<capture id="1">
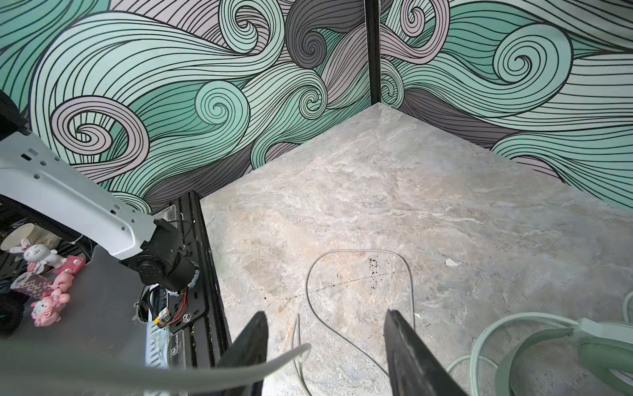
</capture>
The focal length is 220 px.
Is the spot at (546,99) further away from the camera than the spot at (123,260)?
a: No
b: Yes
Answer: b
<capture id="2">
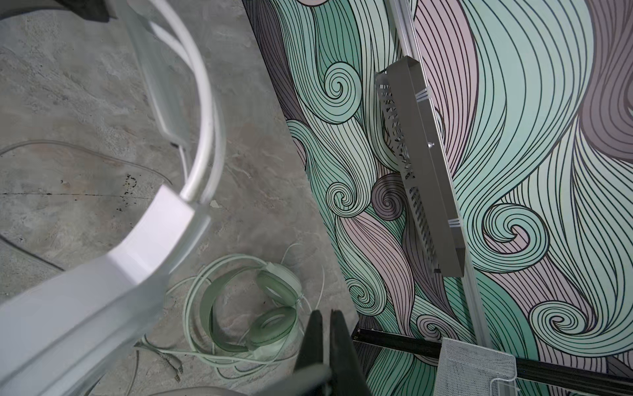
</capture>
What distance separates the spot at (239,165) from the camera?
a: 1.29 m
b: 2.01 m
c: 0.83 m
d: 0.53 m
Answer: d
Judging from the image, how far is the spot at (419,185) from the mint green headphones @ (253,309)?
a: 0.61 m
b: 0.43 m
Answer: b
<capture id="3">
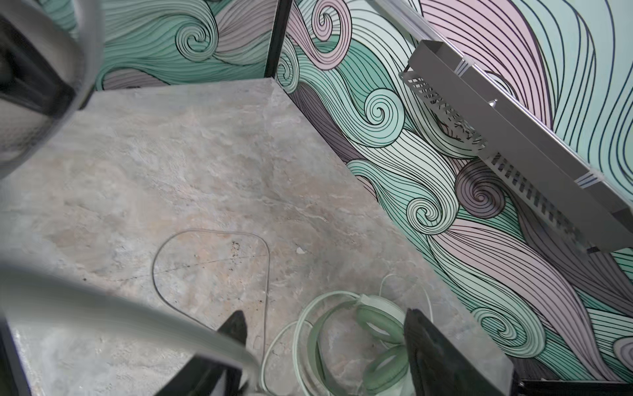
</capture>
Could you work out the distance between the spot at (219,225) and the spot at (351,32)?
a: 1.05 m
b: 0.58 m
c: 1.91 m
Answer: b
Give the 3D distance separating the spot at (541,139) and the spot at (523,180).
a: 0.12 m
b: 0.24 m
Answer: a
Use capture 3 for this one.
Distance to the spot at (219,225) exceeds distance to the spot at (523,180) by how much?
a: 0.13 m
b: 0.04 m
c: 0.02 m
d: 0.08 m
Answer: a
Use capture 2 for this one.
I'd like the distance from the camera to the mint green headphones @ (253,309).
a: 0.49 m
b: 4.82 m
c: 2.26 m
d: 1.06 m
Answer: a
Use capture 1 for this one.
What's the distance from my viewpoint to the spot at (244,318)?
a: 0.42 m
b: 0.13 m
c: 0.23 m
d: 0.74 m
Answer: a
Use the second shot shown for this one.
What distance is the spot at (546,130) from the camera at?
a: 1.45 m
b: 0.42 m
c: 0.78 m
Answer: b
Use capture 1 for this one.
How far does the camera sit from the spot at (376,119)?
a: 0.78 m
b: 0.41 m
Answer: a
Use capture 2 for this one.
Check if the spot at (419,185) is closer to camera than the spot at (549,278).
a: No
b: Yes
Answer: b
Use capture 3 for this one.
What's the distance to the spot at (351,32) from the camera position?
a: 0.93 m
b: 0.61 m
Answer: b
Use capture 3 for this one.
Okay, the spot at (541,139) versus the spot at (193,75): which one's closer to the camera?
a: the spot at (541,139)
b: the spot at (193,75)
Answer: a
